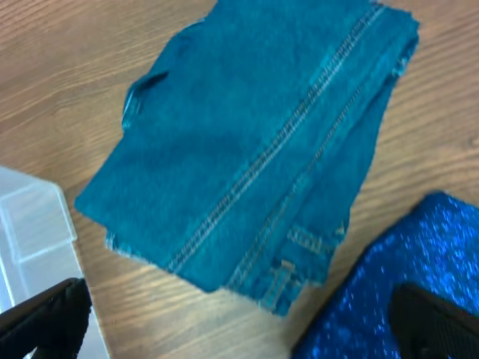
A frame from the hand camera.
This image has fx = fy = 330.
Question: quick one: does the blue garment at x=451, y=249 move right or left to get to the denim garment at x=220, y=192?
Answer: left

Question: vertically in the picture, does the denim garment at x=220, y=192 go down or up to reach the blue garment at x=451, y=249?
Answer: down

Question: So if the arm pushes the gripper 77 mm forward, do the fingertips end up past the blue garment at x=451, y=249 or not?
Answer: no

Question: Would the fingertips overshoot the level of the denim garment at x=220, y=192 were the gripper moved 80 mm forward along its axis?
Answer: no

